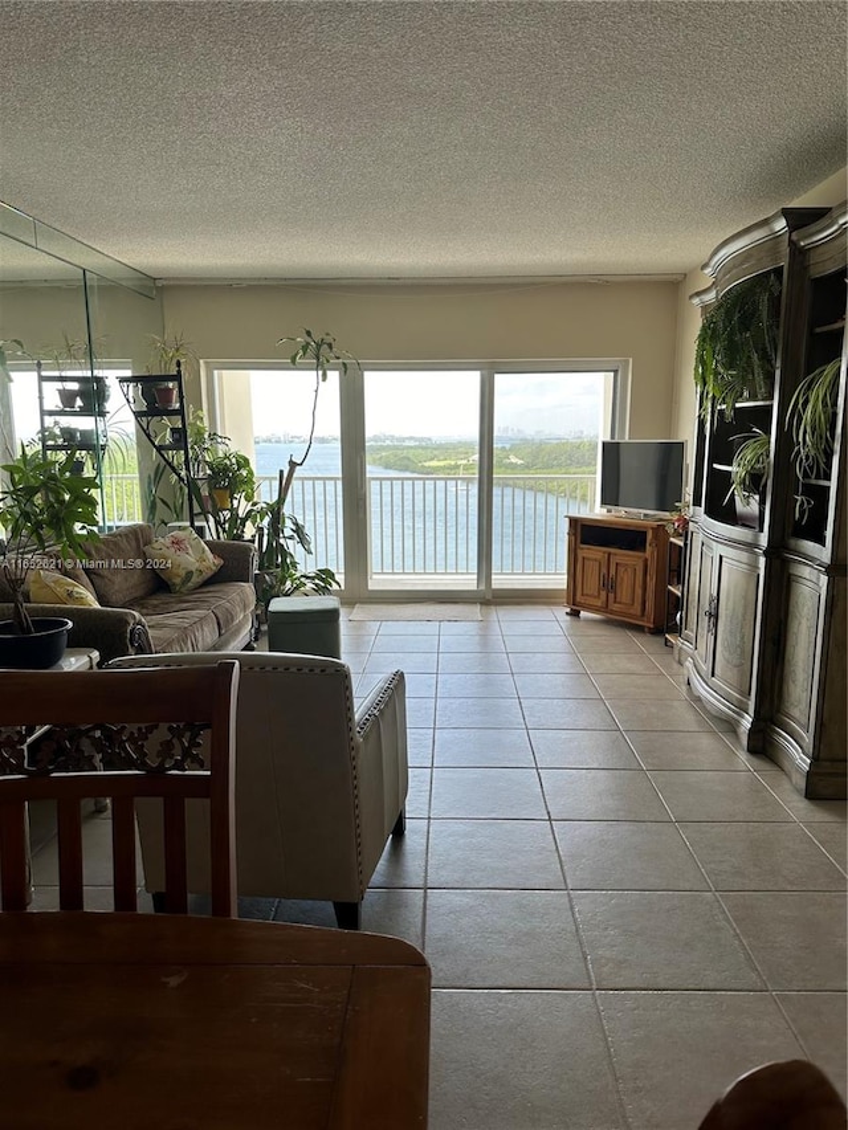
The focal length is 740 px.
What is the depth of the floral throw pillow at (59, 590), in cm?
324.6
